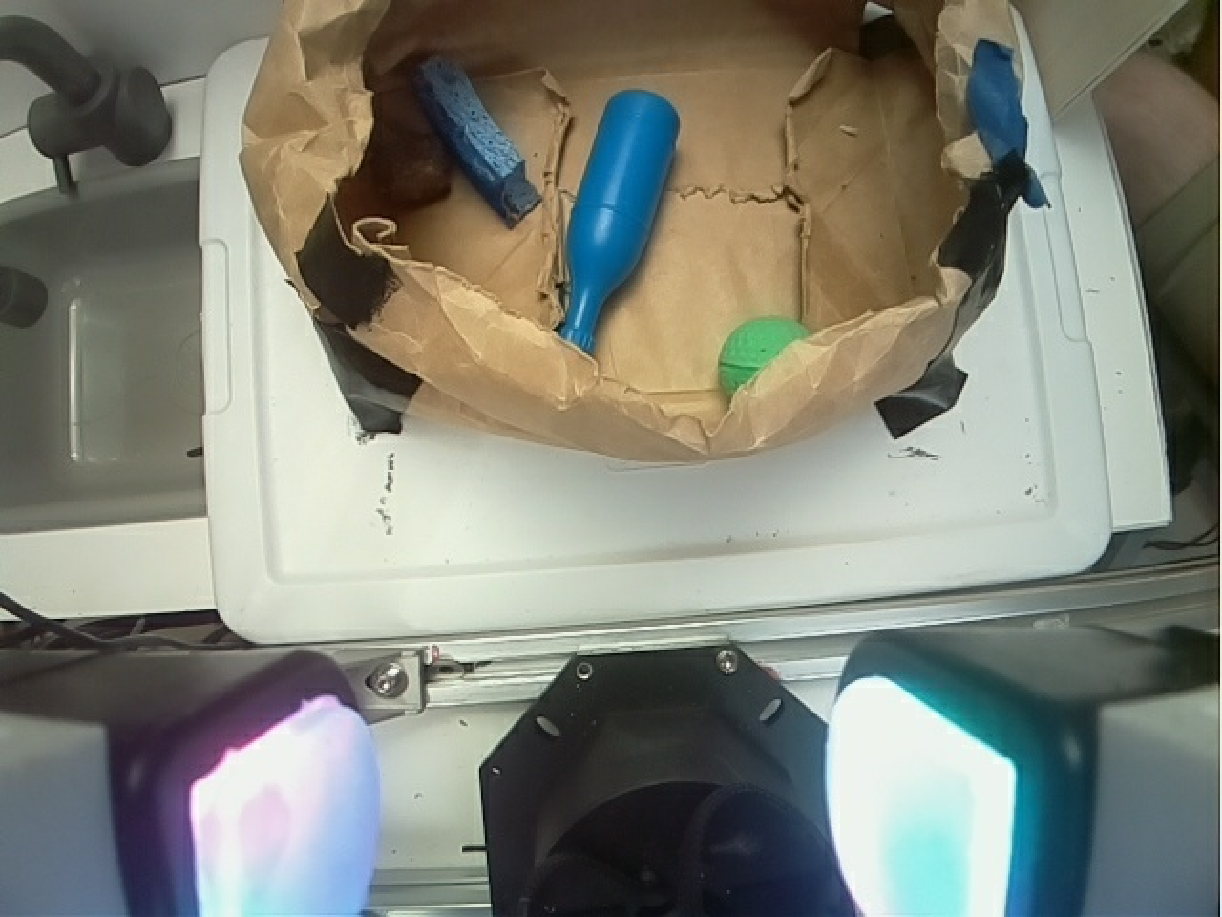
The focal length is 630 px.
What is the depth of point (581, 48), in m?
0.288
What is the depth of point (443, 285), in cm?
15.8
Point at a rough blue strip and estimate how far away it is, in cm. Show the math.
Pixel: (461, 119)
Edge pixels: (423, 63), (526, 212)
Span in the image = √((526 − 423)² + (212 − 63)²) = 181 px
Actual span ≈ 7.7 cm
Depth = focal length × actual span ÷ span in the image = 630 × 7.7 ÷ 181 = 26.8 cm
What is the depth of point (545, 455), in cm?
28.1
